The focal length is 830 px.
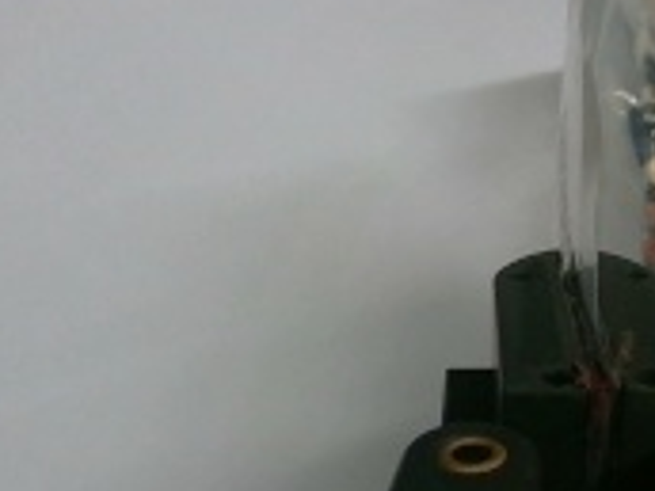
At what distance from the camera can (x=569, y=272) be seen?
0.345ft

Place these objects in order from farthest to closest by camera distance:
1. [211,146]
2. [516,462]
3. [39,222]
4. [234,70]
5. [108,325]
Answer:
[234,70]
[211,146]
[39,222]
[108,325]
[516,462]

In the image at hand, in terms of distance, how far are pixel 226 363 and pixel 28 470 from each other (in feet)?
0.199

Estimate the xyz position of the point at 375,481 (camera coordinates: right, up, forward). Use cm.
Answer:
(1.4, -6.9, 23.9)

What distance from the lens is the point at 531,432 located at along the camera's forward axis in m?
0.078

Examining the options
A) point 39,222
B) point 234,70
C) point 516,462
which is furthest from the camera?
point 234,70

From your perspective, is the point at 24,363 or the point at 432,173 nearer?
the point at 24,363

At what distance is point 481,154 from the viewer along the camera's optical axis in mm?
354

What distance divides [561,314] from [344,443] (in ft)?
0.540

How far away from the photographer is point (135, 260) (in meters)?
0.289

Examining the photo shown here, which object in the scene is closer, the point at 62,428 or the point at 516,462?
the point at 516,462

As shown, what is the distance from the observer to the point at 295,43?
0.393 m

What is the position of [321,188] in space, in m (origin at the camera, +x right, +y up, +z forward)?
(-0.001, 0.022, 0.325)

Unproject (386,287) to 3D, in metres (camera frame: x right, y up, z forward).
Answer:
(0.022, -0.015, 0.293)

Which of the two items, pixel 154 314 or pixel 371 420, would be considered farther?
pixel 154 314

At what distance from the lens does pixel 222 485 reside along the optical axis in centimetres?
23.4

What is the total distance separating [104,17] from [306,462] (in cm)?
23.0

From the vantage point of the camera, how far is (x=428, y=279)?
11.75 inches

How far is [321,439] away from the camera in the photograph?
0.811 feet

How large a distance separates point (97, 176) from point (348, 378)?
11.9 cm

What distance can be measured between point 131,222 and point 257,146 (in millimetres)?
62

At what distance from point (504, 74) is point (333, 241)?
5.96 inches

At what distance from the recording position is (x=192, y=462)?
23.8 cm
